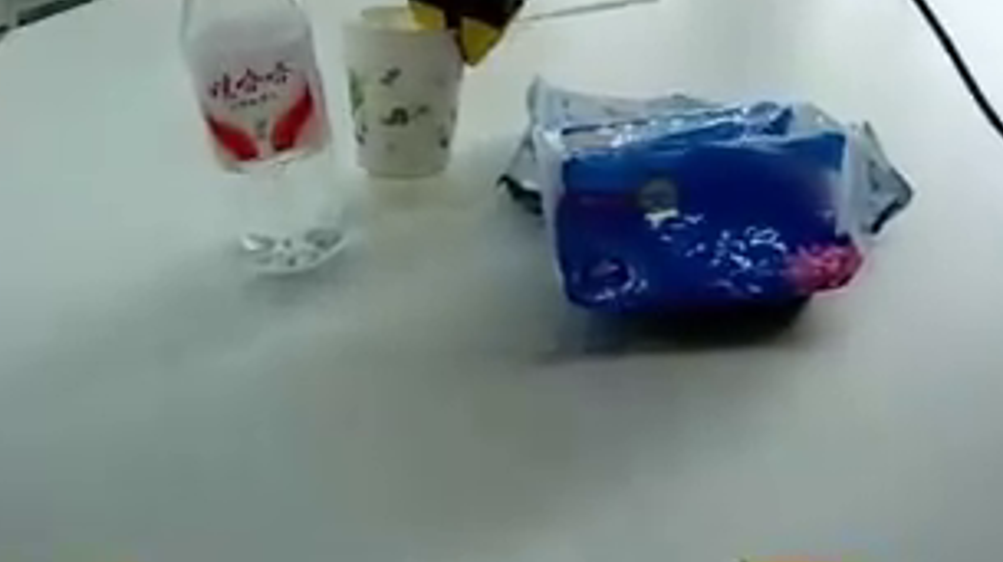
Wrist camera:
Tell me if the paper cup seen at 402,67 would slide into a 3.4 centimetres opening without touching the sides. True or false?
false
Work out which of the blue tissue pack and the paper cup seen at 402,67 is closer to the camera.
the blue tissue pack
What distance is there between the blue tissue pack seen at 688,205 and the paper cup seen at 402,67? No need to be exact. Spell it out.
fifteen centimetres
